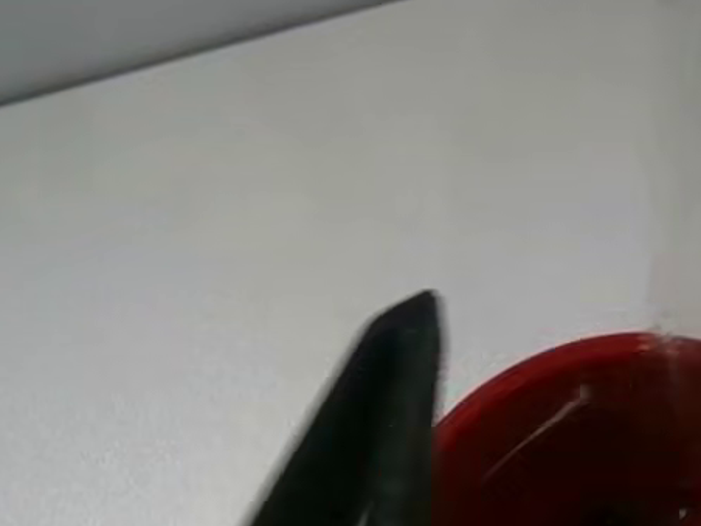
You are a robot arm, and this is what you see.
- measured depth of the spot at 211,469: 27 cm
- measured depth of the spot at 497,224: 27 cm
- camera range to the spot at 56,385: 30 cm
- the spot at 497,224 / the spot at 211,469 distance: 10 cm
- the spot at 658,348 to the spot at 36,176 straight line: 23 cm
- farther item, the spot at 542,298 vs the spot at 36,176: The spot at 36,176
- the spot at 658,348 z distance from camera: 15 cm
